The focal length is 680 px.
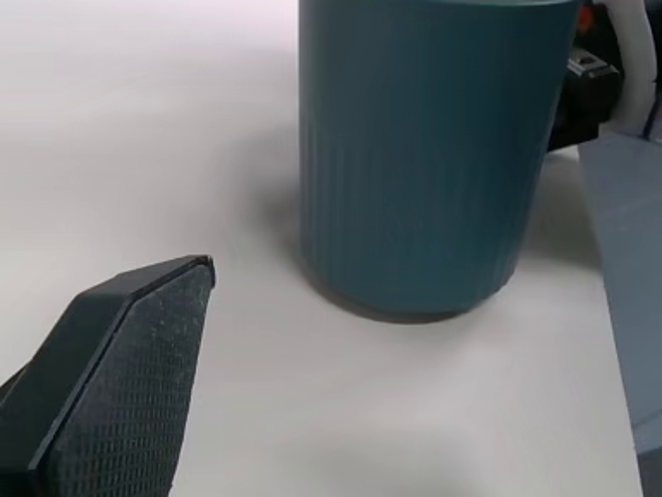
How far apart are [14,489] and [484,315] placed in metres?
0.176

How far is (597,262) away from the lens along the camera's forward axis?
244 mm

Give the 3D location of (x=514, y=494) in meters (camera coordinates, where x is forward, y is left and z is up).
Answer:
(0.168, -0.046, -0.062)

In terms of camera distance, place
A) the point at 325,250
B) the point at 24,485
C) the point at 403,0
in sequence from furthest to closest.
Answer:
the point at 325,250, the point at 403,0, the point at 24,485

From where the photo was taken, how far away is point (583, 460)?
0.582 feet

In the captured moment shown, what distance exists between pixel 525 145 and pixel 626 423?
84mm

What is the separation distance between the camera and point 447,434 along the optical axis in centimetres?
18.0

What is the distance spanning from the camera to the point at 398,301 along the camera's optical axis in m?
0.205

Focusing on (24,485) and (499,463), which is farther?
(499,463)

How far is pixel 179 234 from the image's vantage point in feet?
0.777

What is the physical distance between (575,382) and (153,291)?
153 millimetres

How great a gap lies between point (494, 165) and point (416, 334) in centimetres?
5.9

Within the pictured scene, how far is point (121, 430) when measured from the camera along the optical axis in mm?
72

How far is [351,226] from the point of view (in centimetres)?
19.6

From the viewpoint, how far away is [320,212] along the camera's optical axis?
0.203m

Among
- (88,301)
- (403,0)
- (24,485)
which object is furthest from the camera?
(403,0)

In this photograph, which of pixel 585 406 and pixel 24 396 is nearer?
pixel 24 396

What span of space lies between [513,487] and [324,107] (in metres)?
0.111

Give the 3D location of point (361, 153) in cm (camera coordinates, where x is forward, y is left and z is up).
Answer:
(18.3, -0.9, 2.6)

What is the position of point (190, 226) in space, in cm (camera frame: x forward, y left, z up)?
(24.0, 4.9, 0.8)

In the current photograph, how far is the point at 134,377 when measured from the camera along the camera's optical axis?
76 millimetres

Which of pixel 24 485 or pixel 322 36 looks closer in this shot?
pixel 24 485

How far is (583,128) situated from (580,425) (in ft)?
0.381
